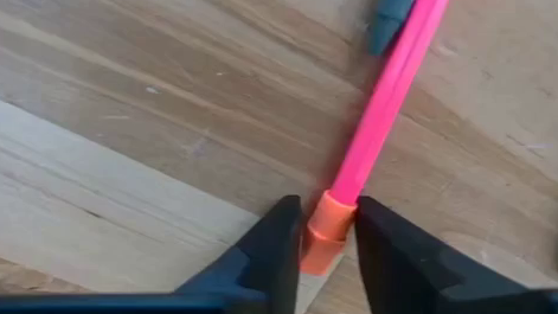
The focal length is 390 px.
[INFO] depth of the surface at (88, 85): 8.3 centimeters
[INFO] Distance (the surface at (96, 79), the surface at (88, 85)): 0.2 centimeters
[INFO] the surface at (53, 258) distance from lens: 9.8 centimeters
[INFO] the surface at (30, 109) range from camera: 8.4 centimeters
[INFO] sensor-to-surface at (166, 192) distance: 9.4 centimeters
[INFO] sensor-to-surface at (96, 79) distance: 8.3 centimeters
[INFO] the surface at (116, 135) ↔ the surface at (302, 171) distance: 4.4 centimeters
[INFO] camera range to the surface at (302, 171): 9.5 centimeters
